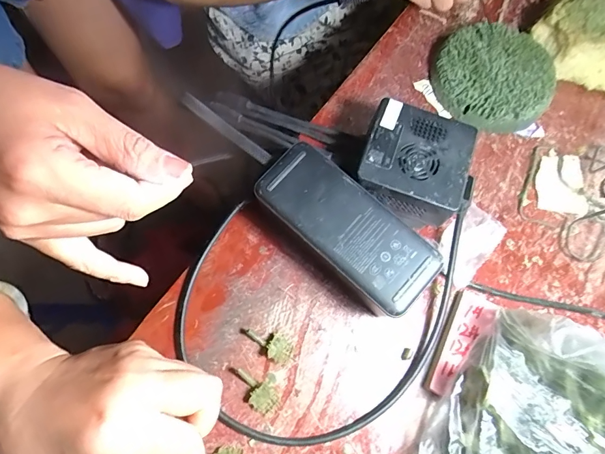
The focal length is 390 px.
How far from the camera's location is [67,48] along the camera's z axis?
1.836 feet

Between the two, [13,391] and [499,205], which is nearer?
[13,391]

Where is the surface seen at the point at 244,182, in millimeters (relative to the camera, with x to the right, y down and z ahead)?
(-157, -120, 1059)

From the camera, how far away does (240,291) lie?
0.951 feet

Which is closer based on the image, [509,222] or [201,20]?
[509,222]

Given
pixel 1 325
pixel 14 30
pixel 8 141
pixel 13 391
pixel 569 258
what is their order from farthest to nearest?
1. pixel 14 30
2. pixel 569 258
3. pixel 1 325
4. pixel 13 391
5. pixel 8 141

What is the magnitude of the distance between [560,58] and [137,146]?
391 mm

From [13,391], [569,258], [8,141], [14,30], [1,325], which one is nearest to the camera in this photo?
[8,141]

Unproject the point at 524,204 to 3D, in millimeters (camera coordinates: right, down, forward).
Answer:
(185, -19, 324)

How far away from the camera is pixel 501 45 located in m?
0.36

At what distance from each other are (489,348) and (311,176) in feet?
0.52

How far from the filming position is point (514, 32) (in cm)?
36.6

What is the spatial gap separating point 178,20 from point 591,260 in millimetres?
551

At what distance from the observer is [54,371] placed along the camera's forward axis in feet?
0.76

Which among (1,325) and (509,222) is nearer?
(1,325)

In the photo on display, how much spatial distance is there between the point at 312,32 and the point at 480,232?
0.38m

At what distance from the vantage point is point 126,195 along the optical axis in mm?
183

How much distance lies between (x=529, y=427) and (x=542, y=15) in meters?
0.38

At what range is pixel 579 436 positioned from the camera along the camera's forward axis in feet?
0.69

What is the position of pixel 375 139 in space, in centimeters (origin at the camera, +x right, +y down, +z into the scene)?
(5.2, -6.3, 28.1)

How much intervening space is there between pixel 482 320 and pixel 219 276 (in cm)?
19.5

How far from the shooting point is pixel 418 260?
247 mm

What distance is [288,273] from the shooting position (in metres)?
0.30
